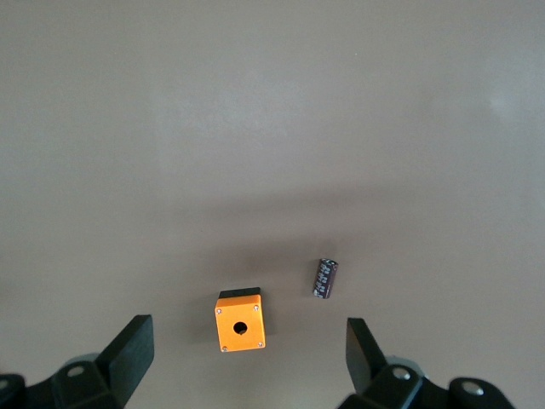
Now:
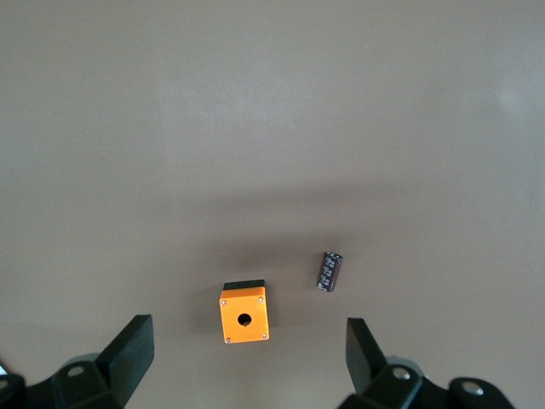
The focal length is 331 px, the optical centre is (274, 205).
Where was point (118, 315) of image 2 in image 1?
[115, 325]
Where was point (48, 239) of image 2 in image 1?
[43, 251]
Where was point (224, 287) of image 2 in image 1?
[220, 295]
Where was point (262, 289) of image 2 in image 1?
[258, 297]
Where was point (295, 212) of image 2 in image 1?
[289, 219]
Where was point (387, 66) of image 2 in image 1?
[378, 73]
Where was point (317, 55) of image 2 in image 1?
[308, 64]
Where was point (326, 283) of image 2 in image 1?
[322, 290]
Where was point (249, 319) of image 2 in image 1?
[244, 328]
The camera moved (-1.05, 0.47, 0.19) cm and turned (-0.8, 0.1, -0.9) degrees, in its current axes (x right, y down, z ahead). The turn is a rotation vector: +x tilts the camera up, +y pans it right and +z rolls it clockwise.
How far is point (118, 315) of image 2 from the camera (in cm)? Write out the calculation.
In image 1: (115, 325)
Lens distortion: small
With the camera's turn undone = (115, 325) rotated by (0.8, -0.1, 0.9) degrees = (113, 317)
Disparity in x = 113 - 118 = -5 px, too small to triangulate
Depth by eye: about 57.7 cm
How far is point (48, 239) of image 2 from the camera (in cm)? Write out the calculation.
In image 1: (43, 251)
Lens distortion: small
With the camera's turn undone = (43, 251) rotated by (0.8, -0.1, 0.9) degrees = (42, 243)
Disparity in x = 42 - 48 = -6 px, too small to triangulate
Depth by eye: about 54.7 cm
